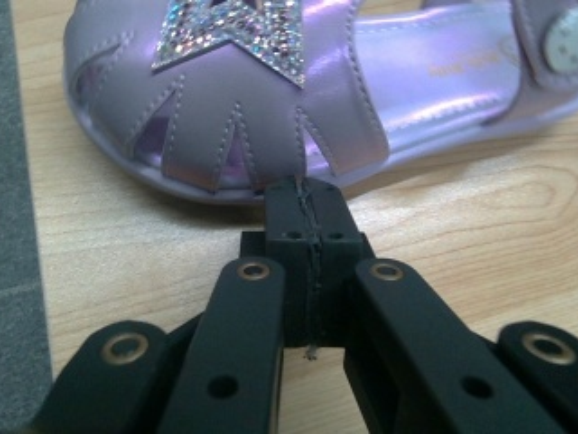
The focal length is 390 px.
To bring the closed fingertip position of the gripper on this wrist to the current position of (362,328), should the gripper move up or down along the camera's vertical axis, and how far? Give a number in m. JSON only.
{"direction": "down", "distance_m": 0.027}

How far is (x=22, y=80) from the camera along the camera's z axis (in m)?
0.118

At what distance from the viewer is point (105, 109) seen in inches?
3.81

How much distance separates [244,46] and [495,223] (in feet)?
0.335

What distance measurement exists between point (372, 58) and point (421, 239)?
58 millimetres

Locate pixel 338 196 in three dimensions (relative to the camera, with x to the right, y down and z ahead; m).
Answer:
(0.012, -0.005, 0.097)

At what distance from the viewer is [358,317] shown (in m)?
0.079

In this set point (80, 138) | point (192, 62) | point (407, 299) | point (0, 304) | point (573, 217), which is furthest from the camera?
point (0, 304)

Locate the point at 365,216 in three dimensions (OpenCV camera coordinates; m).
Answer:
(0.025, 0.000, 0.128)

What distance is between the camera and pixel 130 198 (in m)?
0.114

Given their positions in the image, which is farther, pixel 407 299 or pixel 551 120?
pixel 551 120

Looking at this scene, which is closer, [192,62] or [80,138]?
[192,62]

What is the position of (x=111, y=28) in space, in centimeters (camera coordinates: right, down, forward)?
(-4.4, -4.7, 9.4)

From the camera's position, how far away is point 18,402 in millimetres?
608

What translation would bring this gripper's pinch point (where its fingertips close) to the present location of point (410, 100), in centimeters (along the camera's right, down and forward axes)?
(3.6, -3.0, 1.1)

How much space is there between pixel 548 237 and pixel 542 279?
0.016 metres

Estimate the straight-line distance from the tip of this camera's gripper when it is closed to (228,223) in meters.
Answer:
0.022

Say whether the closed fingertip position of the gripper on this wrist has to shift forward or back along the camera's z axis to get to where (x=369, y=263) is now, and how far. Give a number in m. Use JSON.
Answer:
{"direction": "back", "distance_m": 0.028}

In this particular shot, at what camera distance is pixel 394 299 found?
69 mm

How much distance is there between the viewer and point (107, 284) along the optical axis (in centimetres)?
10.6

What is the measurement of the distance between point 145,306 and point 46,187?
4.5cm

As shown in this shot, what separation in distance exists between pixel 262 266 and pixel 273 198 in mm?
23

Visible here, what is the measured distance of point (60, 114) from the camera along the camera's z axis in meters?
0.117

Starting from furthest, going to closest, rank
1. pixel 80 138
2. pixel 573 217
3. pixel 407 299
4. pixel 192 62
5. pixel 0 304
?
pixel 0 304 → pixel 573 217 → pixel 80 138 → pixel 192 62 → pixel 407 299

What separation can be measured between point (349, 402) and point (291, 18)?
0.104 metres

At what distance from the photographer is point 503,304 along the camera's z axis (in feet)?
0.423
